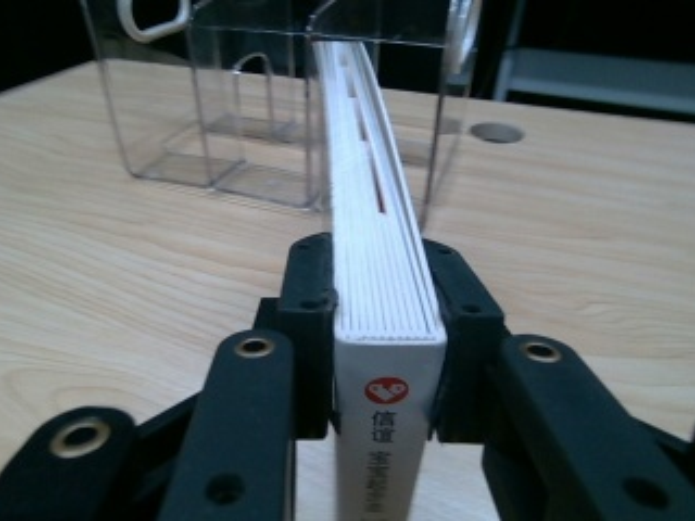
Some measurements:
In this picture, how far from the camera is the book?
The camera sees the book at a depth of 77 mm.
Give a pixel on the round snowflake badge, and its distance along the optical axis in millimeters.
This photo doesn't show any round snowflake badge.
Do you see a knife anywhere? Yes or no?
No.
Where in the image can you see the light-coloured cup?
I'd need a view that shows the light-coloured cup, and this one doesn't.
